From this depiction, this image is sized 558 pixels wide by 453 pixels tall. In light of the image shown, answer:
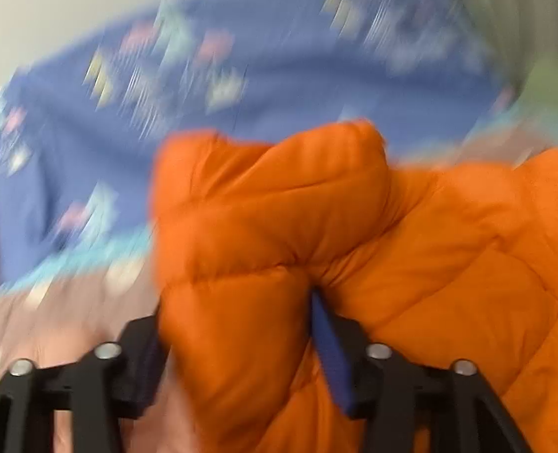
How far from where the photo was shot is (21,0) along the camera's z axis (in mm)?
427

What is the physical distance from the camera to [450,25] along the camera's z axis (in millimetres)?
590

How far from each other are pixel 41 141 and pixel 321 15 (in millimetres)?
733

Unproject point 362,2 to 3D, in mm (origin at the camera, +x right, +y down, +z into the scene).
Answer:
(220, -528, 567)

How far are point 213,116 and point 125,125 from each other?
0.197 m

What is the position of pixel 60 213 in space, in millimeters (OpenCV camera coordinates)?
(-516, -27, 591)

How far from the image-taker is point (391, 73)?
61.3 centimetres

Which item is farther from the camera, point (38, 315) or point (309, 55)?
point (309, 55)

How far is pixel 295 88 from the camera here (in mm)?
608

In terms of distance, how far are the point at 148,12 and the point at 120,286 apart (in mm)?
597

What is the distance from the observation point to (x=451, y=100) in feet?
2.071

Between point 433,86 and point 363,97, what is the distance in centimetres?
19.7

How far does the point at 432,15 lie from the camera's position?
0.582 metres

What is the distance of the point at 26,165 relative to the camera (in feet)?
1.814

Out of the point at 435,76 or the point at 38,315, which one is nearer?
the point at 38,315

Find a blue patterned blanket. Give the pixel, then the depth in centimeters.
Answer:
(240, 89), 59.5 centimeters

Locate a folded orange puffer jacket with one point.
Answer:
(414, 258)

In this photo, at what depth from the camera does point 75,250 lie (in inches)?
21.83
